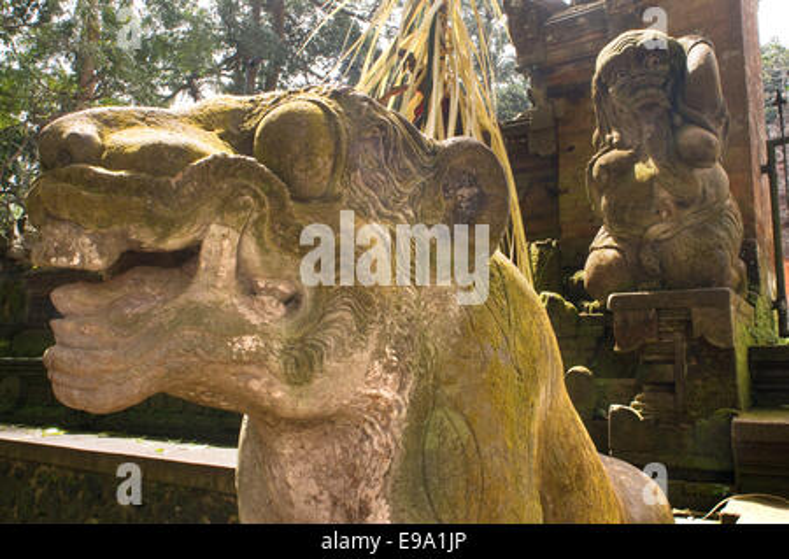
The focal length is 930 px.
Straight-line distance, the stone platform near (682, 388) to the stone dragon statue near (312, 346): 2.8m.
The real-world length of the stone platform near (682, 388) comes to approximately 0.8m.
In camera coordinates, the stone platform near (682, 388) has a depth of 3.7m.
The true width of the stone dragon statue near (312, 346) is 0.5m.
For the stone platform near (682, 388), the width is 0.6m.
